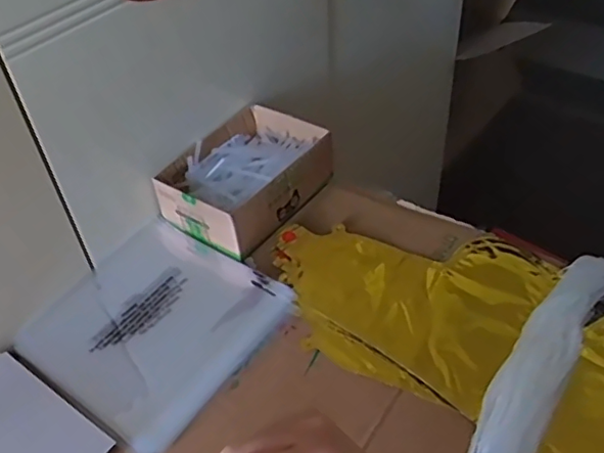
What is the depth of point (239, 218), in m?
0.678
